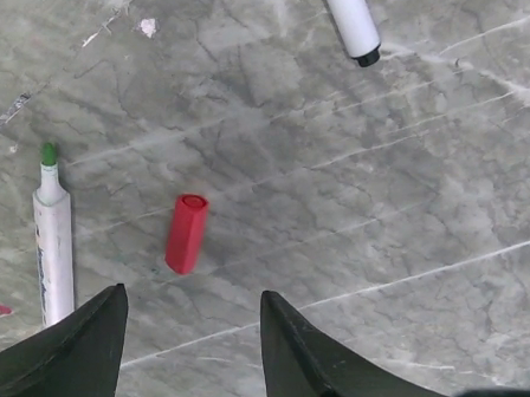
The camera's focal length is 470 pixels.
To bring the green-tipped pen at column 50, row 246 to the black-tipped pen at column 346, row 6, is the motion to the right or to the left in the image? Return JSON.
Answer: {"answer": "right"}
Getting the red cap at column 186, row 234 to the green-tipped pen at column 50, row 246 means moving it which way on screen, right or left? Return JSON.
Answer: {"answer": "left"}
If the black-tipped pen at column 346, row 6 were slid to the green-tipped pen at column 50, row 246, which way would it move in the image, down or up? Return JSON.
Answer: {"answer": "down"}
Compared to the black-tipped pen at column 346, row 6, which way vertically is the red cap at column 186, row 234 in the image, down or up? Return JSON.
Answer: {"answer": "down"}
